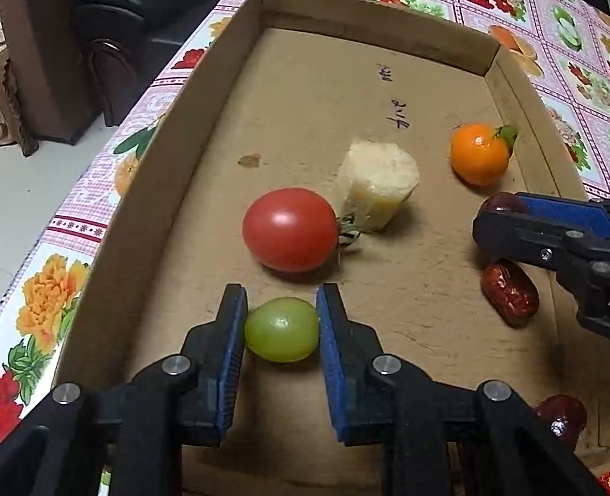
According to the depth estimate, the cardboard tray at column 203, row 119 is 17.5 cm from the camera.
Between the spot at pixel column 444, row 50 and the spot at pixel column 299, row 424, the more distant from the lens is the spot at pixel column 444, row 50.
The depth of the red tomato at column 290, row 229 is 12.9 cm.
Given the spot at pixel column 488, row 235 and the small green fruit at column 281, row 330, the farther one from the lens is the spot at pixel column 488, row 235.
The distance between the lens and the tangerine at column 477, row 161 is 17.2 cm.
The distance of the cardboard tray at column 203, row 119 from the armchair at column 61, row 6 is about 115.7 cm.
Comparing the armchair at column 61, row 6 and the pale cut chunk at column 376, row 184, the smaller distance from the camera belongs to the pale cut chunk.
